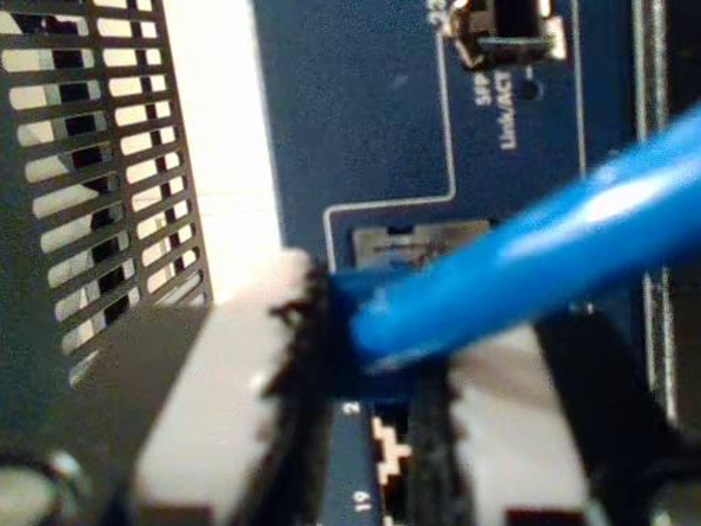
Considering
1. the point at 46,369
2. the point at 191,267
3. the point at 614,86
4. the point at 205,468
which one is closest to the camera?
the point at 205,468

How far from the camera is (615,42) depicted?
0.329 ft

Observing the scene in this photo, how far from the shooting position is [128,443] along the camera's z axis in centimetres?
6.9

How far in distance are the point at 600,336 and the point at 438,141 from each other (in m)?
0.034

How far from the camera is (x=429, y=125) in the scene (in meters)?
0.105

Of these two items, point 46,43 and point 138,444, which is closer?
point 138,444

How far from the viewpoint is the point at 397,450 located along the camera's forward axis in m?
0.117

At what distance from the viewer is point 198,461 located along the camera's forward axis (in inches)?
2.63

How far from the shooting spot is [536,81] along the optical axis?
0.102 metres

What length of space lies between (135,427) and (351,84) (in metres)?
0.053

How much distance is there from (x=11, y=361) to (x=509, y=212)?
0.895 feet

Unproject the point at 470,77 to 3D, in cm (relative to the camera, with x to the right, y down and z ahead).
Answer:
(1.5, -2.3, 10.3)

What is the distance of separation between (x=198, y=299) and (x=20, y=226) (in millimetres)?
200

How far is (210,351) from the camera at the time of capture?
0.082 metres

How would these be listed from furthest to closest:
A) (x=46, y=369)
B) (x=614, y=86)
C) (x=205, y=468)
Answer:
(x=46, y=369), (x=614, y=86), (x=205, y=468)

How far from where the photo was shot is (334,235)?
0.362 feet

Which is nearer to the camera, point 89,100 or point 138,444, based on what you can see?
point 138,444

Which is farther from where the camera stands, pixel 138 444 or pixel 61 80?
pixel 61 80

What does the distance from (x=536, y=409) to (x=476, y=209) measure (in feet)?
0.131

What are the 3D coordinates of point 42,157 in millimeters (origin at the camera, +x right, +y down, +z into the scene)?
(-128, -44, 365)

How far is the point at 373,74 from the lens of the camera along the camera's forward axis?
0.105 m

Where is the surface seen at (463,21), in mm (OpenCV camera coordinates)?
(14, -29, 101)

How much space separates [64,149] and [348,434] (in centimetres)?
30.5
